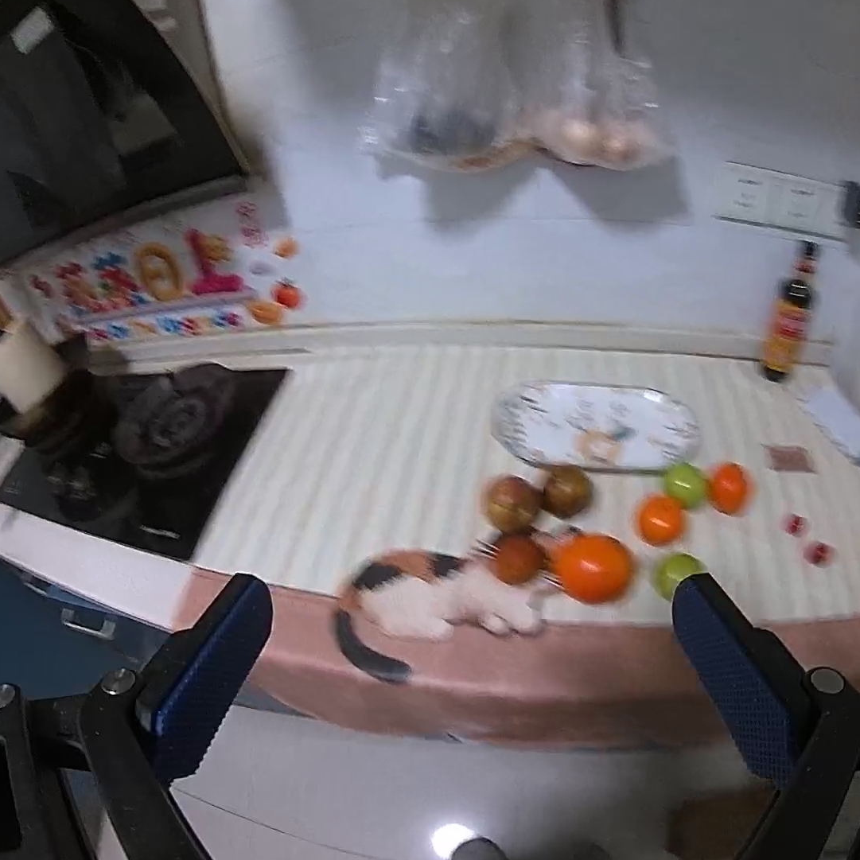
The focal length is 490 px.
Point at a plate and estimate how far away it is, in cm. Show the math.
Pixel: (544, 422)
Endpoints: (492, 419), (699, 435)
Size in the image = √((699 - 492)² + (435 - 419)²) = 208 px
Physical size ≈ 28.9 cm
Depth = focal length · physical size / size in the image = 490 · 28.9 / 208 = 68.1 cm
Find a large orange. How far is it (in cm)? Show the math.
Pixel: (593, 566)
Endpoints: (561, 587), (627, 549)
Size in the image = √((627 - 561)² + (587 - 549)²) = 76 px
Physical size ≈ 7.7 cm
Depth = focal length · physical size / size in the image = 490 · 7.7 / 76 = 49.6 cm
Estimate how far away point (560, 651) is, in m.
0.47
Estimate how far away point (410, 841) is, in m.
0.87
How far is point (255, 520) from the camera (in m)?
0.61
